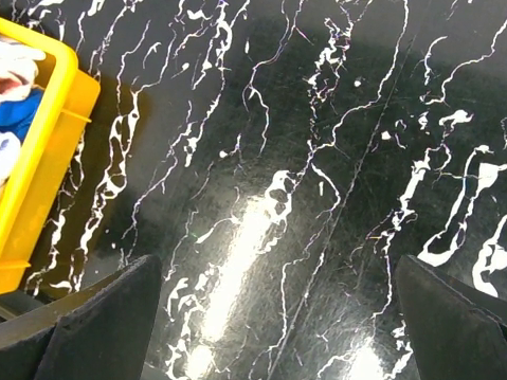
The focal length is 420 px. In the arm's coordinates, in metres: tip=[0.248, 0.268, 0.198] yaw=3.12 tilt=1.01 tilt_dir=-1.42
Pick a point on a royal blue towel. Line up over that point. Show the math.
Royal blue towel: at (14, 116)
Where the gripper would land: (344, 261)
Offset right in the picture ~ -0.266 m
Offset up in the picture ~ 0.123 m
Picture right, in the arm's axes = (cos(yaw), sin(yaw)) = (cos(3.12), sin(3.12)) = (-1.000, 0.022)
Picture up, in the arm's axes = (-sin(yaw), cos(yaw)) = (-0.022, -1.000)
Move = offset right * picture right + offset up * picture up = -0.266 * (-1.000, 0.022) + 0.123 * (-0.022, -1.000) = (0.263, -0.129) m
Target = tip + move = (0.248, 0.268) + (0.263, -0.129) = (0.511, 0.139) m
Distance to move = sqrt(0.263**2 + (-0.129)**2) = 0.293 m
Lined up before the move (within 0.02 m)? 0.293 >= 0.02, so no
